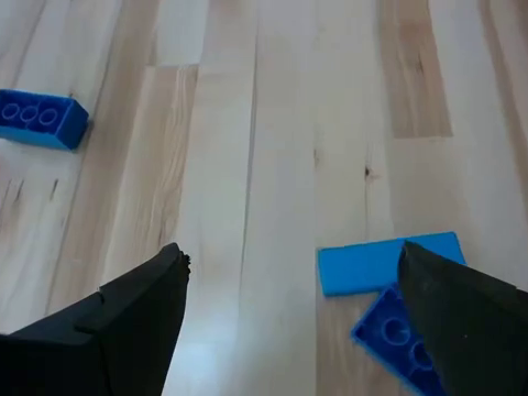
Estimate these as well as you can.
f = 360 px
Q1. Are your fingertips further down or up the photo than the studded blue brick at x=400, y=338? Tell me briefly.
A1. The fingertips are further up in the photo.

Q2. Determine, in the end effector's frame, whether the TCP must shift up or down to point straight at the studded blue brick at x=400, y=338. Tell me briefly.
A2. Move the gripper down.

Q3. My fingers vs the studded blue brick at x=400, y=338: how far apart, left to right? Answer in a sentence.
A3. Measured sideways from the fingers, the position of the studded blue brick at x=400, y=338 is 0.058 m right.

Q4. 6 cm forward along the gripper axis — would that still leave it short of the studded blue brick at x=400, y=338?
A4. No.

